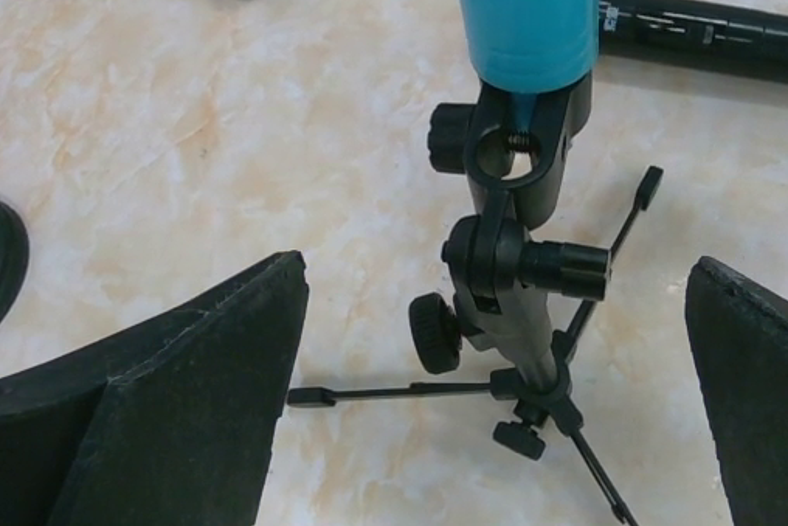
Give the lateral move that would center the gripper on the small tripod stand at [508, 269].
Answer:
Right: 4 millimeters.
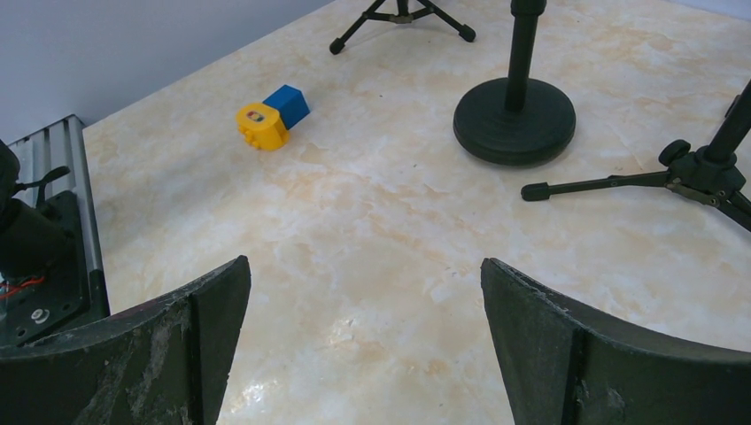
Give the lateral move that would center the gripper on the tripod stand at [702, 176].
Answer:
Right: 236 millimeters.
